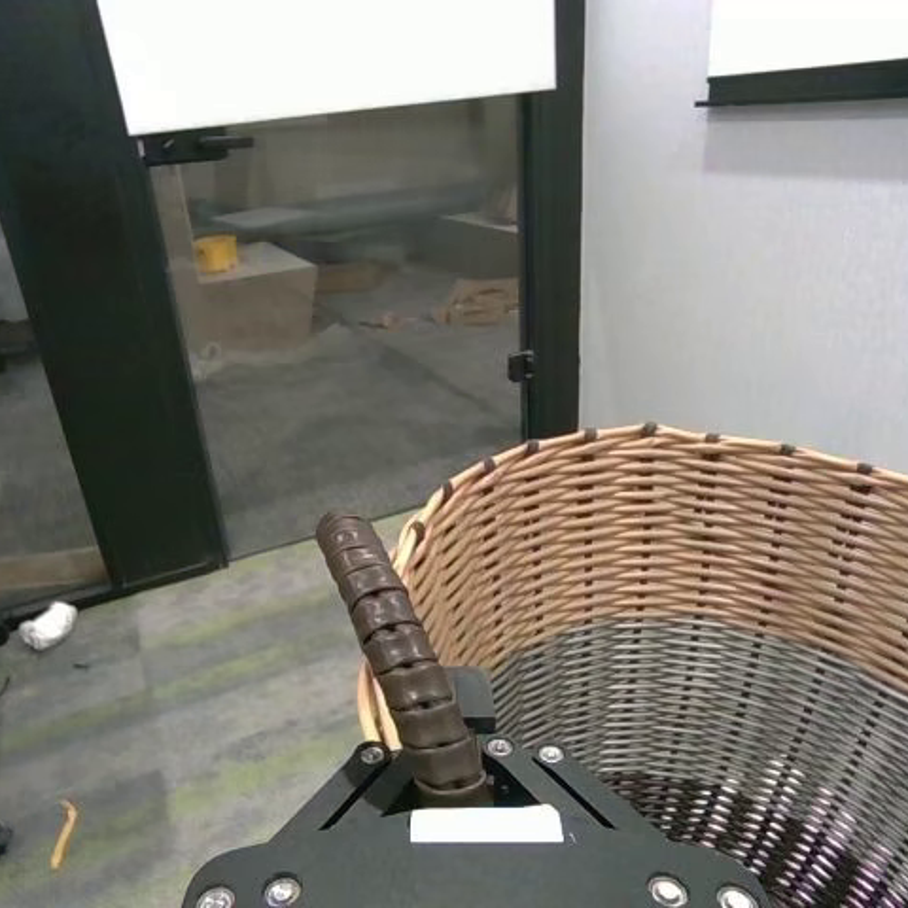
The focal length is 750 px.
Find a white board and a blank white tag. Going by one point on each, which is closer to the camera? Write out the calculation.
White board: at (201, 65), depth ≈ 143.9 cm
Blank white tag: at (458, 823), depth ≈ 8.6 cm
Depths: 8.6 < 143.9
Closer: blank white tag
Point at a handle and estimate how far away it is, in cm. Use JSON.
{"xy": [437, 738], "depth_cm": 9.8}
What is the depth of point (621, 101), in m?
1.665
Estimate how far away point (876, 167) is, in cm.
118.9
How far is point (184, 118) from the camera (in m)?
1.462
